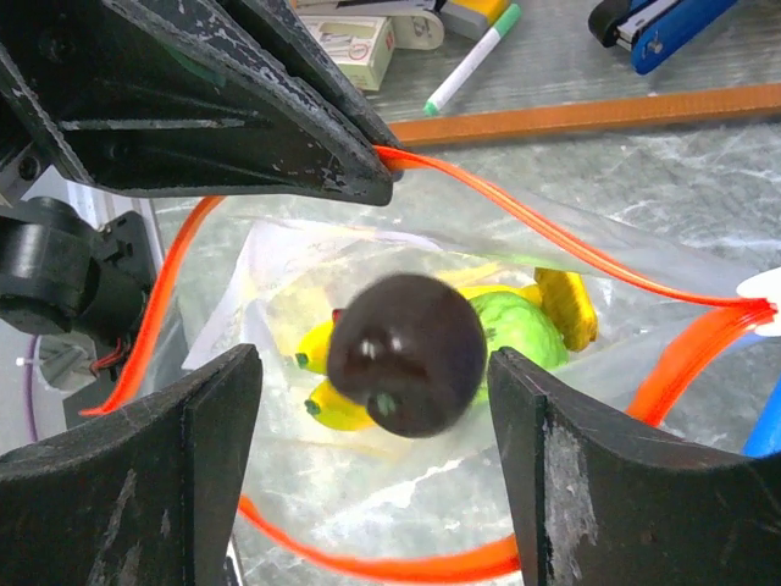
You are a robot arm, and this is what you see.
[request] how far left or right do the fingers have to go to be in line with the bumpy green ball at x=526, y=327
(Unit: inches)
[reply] right 2.9 inches
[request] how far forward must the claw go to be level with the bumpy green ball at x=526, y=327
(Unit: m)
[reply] 0.079 metres
